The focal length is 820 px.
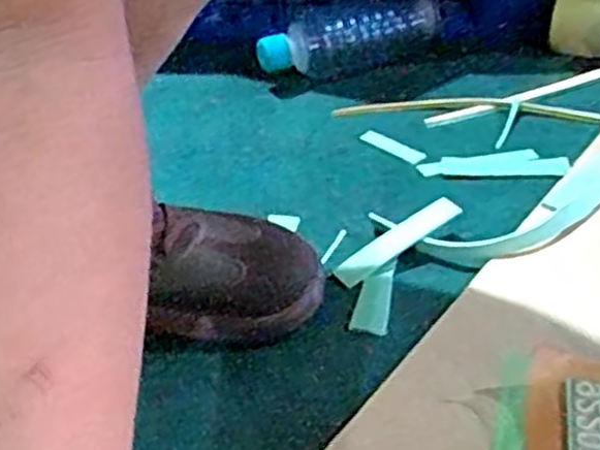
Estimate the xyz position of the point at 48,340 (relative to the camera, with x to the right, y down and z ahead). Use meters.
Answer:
(-0.065, 0.030, 0.212)

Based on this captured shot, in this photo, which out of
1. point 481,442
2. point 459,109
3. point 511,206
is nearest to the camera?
point 481,442

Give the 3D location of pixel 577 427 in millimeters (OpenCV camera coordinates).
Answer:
(133, 97, 395)

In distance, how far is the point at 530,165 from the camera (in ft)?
1.993

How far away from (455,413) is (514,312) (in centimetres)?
7.6

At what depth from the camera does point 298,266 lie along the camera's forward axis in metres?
0.489

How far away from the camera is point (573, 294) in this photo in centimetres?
82.8

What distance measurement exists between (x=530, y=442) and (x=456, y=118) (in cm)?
34.9

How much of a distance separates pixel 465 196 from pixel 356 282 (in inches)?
4.96

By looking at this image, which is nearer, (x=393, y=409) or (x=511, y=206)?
(x=393, y=409)

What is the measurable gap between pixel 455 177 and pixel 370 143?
0.268ft

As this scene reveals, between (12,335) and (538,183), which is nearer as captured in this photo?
(12,335)

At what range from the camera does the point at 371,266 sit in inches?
20.56

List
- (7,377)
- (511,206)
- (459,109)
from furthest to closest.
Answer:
(459,109), (511,206), (7,377)

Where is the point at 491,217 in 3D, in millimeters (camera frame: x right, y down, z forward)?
(134, -5, 576)

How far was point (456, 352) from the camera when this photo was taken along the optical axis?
1.454 ft

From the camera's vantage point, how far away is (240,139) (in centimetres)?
67.7

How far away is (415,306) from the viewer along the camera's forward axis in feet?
1.644

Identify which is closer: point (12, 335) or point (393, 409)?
point (12, 335)

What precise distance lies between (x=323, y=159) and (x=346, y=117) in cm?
6.2

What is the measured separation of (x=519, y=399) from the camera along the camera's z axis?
0.409 metres

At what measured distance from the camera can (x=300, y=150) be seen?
0.672m

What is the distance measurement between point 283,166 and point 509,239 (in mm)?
203
